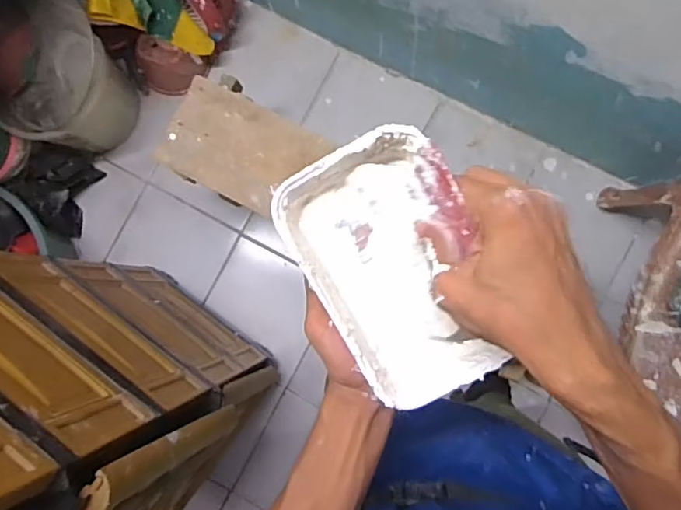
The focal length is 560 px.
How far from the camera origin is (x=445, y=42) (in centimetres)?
122.8

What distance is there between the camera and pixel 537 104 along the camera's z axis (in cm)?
125.0

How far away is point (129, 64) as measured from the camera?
148.5 centimetres

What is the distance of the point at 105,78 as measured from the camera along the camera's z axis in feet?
4.206

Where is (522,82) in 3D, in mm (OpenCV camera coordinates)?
(390, -368, 1205)

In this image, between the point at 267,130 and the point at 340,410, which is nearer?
the point at 340,410

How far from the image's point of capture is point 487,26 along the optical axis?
106.9 centimetres

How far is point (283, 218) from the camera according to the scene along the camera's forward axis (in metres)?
0.388

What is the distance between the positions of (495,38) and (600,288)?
28.61 inches

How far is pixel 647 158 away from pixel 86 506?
47.32 inches

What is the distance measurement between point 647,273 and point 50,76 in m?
1.238

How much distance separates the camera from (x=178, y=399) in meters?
0.812

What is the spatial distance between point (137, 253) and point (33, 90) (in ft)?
1.564

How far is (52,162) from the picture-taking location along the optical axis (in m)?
1.399

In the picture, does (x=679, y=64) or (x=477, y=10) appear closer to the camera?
(x=679, y=64)

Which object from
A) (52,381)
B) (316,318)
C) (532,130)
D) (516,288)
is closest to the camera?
(516,288)

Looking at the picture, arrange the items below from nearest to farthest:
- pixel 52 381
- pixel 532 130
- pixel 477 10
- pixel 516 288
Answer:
1. pixel 516 288
2. pixel 52 381
3. pixel 477 10
4. pixel 532 130

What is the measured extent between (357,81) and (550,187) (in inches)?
21.83

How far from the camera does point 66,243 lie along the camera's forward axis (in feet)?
4.839

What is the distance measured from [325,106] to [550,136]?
556 millimetres

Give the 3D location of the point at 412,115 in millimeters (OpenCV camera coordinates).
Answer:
(187, -363, 1466)

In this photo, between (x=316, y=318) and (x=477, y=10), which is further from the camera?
(x=477, y=10)

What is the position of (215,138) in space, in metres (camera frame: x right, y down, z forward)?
(-0.226, -0.211, 1.021)
